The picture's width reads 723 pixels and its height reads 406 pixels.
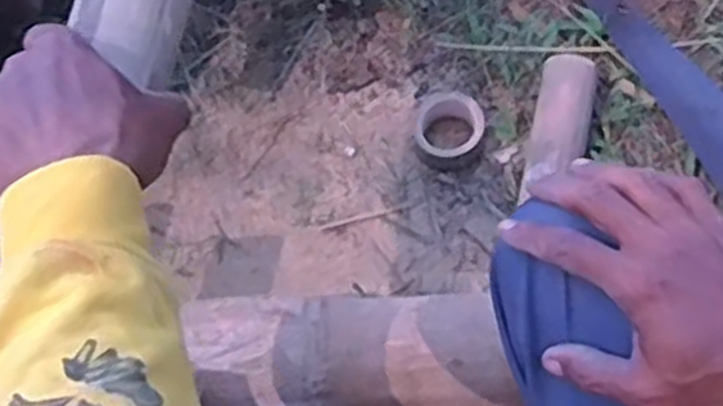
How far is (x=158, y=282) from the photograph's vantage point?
0.395 m

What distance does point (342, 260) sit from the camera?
0.839 metres

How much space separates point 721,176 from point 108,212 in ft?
1.891

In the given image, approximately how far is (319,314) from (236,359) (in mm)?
67

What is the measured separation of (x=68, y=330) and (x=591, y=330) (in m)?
0.262

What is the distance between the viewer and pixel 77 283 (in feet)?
1.212

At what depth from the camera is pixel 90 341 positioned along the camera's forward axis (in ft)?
1.160

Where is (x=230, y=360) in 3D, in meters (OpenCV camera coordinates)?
(-0.091, 0.110, 0.677)

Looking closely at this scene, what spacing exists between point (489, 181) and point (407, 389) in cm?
23.5

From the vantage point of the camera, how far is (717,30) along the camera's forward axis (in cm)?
87.7

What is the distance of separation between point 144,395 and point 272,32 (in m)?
0.636

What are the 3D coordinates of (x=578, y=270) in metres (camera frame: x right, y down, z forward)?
(0.111, 0.034, 0.468)

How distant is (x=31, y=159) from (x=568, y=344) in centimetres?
28.0

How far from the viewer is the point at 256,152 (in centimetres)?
88.9

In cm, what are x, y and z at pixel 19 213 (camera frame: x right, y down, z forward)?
(-14.4, 0.4, 41.2)

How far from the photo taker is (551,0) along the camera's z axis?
907mm

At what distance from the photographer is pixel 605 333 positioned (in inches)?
18.90

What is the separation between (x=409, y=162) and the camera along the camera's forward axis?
2.833 ft
